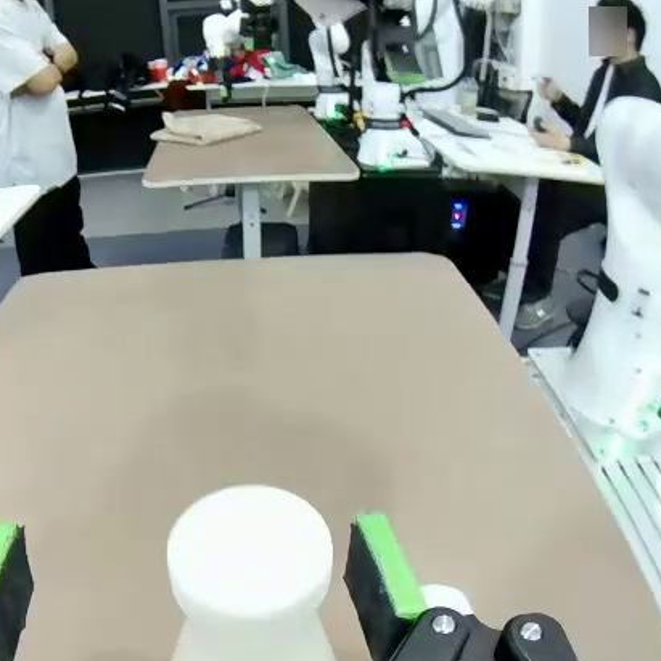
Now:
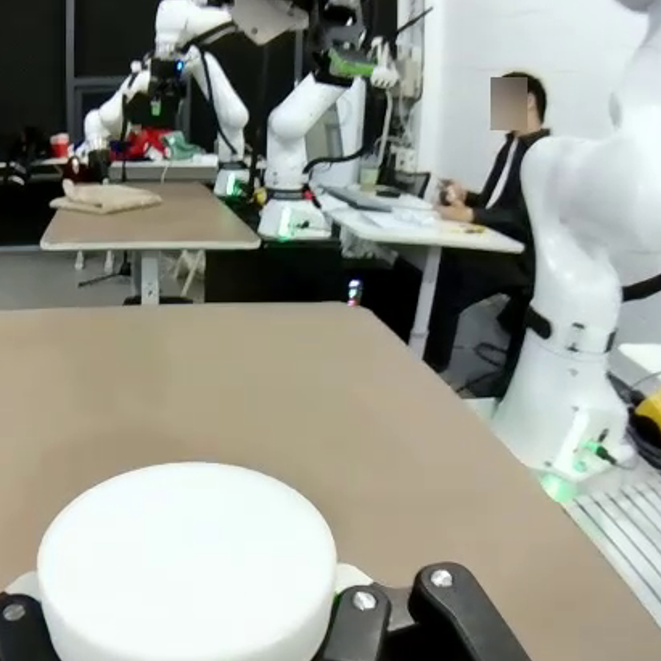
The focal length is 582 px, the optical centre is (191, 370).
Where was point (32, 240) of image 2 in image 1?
[137, 164]
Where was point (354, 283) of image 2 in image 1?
[457, 207]
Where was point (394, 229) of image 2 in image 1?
[491, 158]
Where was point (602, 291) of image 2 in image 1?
out of view
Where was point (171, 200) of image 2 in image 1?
[271, 127]
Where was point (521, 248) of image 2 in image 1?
hidden
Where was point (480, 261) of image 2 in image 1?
[578, 190]
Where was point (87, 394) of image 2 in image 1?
[184, 354]
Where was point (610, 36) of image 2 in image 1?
out of view
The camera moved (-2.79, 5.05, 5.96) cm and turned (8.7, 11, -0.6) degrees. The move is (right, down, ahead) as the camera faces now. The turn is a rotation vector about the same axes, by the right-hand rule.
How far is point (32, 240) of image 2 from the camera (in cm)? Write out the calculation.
Match in image 1: (137, 164)
Lens distortion: too large to triangulate
Depth by eye ≈ 452.3 cm
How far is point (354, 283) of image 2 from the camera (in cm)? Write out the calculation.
Match in image 1: (457, 207)
Lens distortion: too large to triangulate
Depth by eye ≈ 255.3 cm
